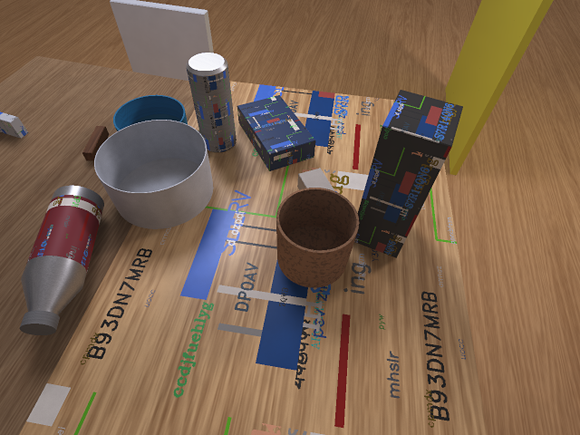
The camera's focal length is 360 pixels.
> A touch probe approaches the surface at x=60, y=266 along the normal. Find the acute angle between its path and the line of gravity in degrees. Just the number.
35
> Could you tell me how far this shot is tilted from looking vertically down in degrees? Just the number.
38
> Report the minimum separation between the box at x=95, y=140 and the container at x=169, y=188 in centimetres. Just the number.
6.0
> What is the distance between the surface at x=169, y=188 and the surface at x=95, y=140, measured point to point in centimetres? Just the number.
21.3
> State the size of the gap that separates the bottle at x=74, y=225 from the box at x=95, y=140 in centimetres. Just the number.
10.3
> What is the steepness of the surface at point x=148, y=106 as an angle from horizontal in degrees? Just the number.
87
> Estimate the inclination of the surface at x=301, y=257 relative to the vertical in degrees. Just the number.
0
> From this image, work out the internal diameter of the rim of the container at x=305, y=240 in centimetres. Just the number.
8.2
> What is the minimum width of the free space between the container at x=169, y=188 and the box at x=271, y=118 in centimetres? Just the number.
8.0
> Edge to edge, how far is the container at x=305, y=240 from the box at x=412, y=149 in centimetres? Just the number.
1.1
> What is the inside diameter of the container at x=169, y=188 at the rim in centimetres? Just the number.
13.2
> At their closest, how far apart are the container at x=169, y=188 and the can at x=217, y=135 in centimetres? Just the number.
2.7
